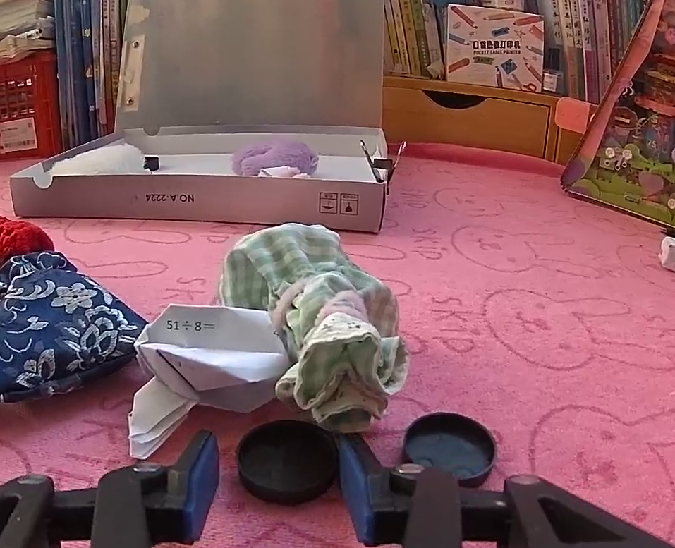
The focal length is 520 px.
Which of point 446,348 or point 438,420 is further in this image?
point 446,348

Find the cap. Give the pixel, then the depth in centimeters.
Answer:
(286,461), 15.9 centimeters

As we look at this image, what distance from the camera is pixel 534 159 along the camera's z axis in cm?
57.2

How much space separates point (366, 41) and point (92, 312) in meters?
0.468

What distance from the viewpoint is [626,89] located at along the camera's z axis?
42.5 cm

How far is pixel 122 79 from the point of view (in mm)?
572

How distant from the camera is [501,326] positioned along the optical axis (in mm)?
258

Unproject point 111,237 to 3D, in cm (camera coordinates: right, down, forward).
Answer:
(-15.3, -2.7, 33.5)

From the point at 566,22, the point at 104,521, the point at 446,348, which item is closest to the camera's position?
the point at 104,521

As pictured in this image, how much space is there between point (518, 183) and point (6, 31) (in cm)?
62.8

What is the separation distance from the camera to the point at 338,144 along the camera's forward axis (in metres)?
0.551

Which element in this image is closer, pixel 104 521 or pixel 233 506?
pixel 104 521

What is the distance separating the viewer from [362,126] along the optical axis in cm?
55.9

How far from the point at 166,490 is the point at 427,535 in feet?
0.165

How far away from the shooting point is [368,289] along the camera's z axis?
0.200 m

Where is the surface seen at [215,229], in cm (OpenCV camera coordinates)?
(-8.3, -3.1, 35.2)

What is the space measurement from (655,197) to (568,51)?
0.223 metres

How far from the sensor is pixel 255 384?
17.5cm
